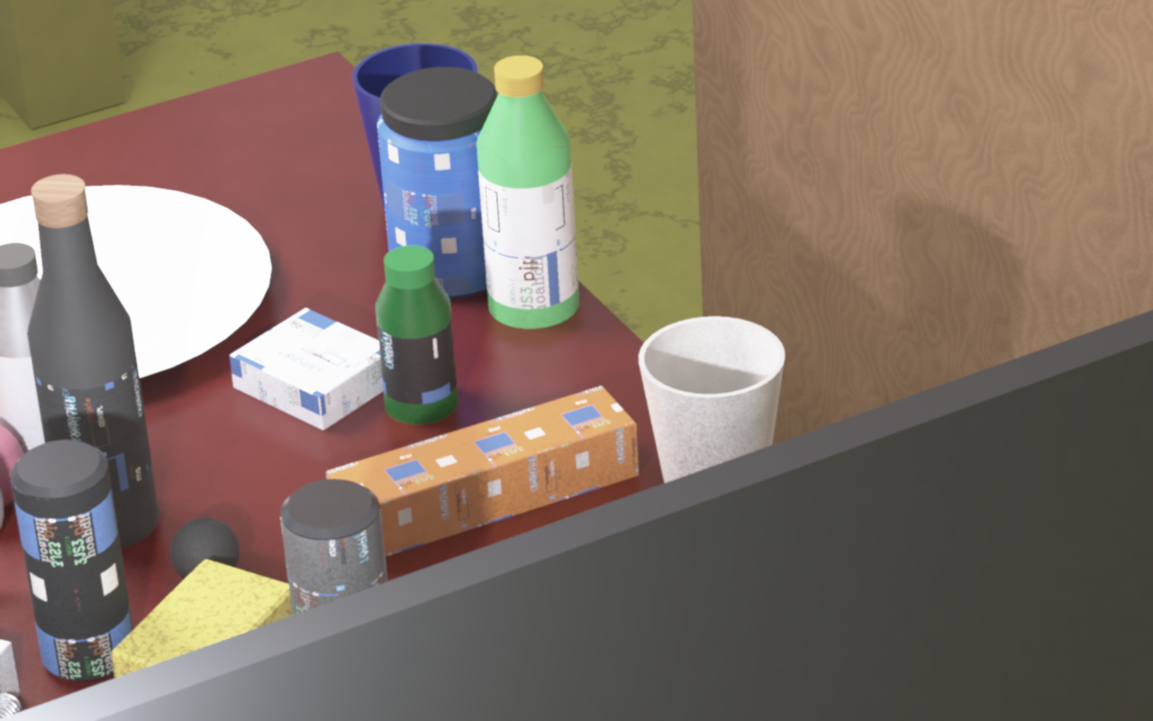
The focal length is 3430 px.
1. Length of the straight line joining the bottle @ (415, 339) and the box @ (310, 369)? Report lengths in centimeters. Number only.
8
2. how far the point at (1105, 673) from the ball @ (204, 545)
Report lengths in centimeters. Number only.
59
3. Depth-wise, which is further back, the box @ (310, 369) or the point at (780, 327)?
point at (780, 327)
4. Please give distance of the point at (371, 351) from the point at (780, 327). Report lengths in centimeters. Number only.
64
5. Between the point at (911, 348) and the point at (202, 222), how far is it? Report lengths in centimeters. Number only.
55
